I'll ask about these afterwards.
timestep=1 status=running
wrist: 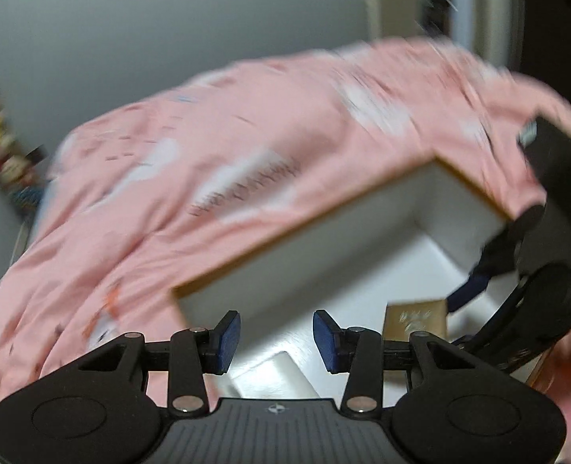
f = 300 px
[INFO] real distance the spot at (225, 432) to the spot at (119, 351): 5 centimetres.
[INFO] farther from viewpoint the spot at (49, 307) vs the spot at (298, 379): The spot at (49, 307).
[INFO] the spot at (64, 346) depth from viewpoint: 23 centimetres.
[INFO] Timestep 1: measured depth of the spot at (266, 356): 23 centimetres.
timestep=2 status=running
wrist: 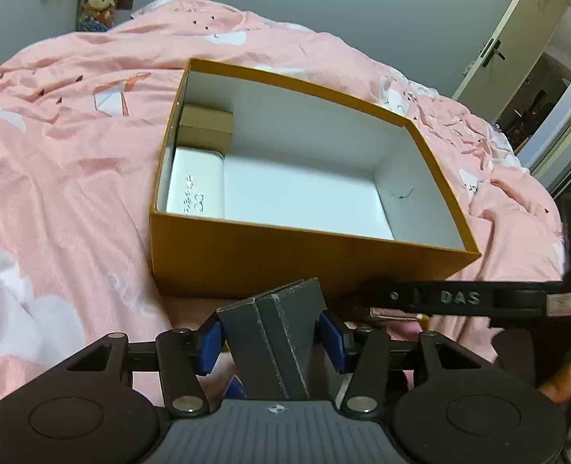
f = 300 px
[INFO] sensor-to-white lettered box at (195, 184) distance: 27 centimetres.
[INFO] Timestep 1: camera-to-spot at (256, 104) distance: 43 centimetres.
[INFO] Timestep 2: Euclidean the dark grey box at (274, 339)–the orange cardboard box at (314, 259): 10 centimetres.
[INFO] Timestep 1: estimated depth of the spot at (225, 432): 5 centimetres.
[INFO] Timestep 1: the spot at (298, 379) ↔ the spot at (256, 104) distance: 39 centimetres.
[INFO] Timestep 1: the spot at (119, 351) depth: 8 centimetres.
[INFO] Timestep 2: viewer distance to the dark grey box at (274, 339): 12 centimetres.
